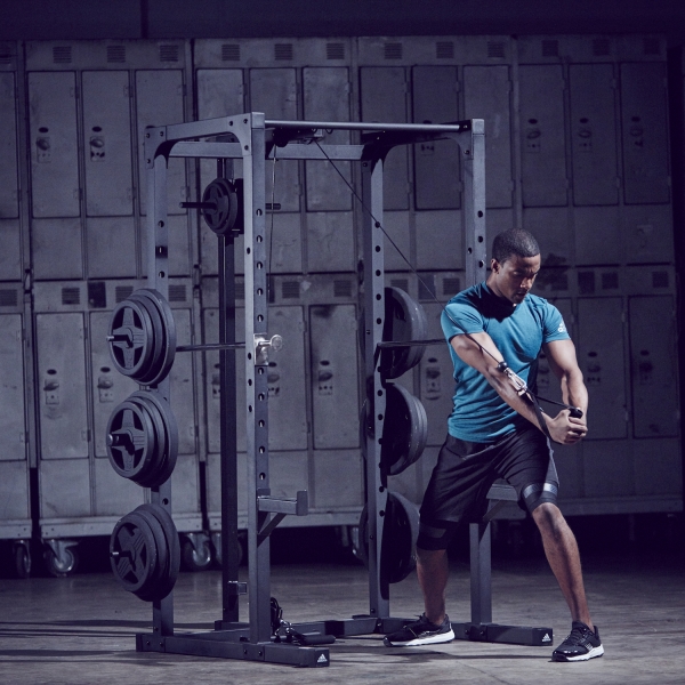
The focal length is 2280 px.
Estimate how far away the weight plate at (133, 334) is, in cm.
964.2
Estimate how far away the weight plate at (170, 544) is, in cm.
943.2
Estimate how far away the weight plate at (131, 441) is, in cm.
959.3
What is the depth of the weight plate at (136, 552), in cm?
958.0
